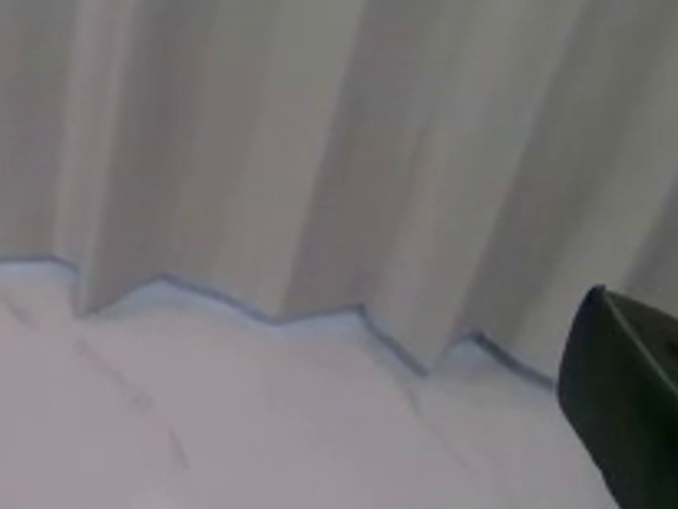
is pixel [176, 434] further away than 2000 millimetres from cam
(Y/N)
N
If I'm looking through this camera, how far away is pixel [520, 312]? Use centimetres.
Roughly 141 centimetres.
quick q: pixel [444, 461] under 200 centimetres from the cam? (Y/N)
Y
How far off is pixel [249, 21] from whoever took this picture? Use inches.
I'd say 48 inches.
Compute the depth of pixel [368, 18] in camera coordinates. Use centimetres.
120 centimetres from the camera.
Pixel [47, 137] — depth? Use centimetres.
About 125 centimetres.
